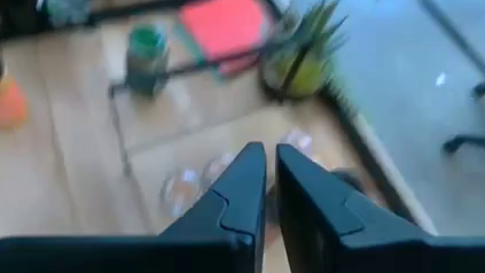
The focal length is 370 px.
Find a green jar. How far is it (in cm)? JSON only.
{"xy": [146, 60], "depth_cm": 44.1}
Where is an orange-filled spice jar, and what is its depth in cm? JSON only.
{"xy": [1, 102], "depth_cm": 41.2}
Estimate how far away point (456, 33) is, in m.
1.910
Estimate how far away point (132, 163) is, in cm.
41.8
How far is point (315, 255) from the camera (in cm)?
7.0
